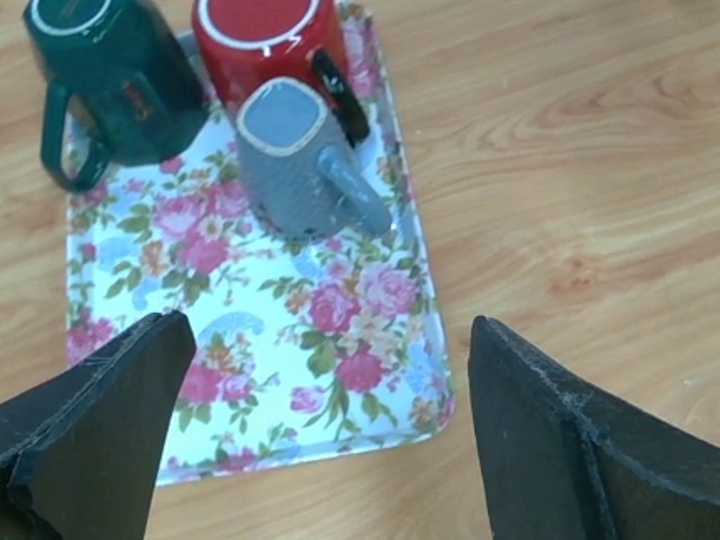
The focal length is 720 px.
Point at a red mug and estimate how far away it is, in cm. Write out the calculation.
Location: (268, 27)
Opposite edges: (207, 73), (341, 38)
Apparent span = √((341 − 207)² + (73 − 38)²) = 138 px
True span ≈ 7.9 cm
Distance = focal length × true span / apparent span = 720 × 7.9 / 138 = 41.2 cm
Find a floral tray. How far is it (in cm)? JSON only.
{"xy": [321, 370], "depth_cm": 40.6}
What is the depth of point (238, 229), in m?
0.447
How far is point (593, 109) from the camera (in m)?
0.448
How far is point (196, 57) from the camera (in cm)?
49.1
